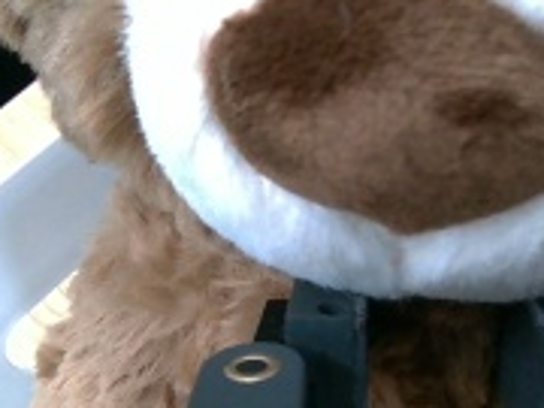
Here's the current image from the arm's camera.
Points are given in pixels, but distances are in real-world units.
[request] Let me check the distance from the spot at column 255, row 358 to the spot at column 40, row 306.
[reply] 6 inches
[request] Compute the norm of the vector from the spot at column 83, row 243 to the spot at column 482, row 343.
[reply] 5 inches
[request] Can you tell if the spot at column 19, row 131 is closer to the camera than the spot at column 34, row 264?
[reply] no
[request] Could you check if the spot at column 83, row 243 is closer to the camera than 16 inches?
[reply] yes
[request] Please tell me whether the spot at column 40, row 306 or the spot at column 255, row 358 is farther from the camera.
[reply] the spot at column 40, row 306
[request] Need depth of the spot at column 482, row 343 from the camera.
[reply] 4 inches
